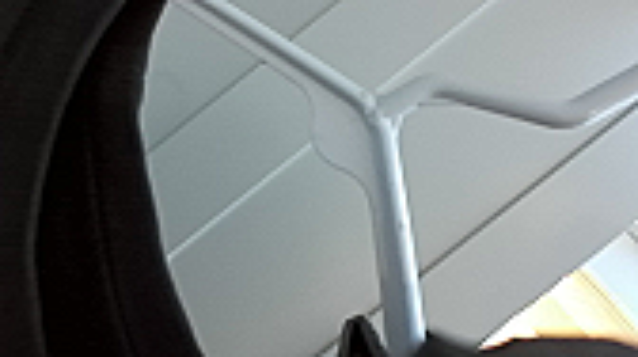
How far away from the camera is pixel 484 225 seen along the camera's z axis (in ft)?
1.247
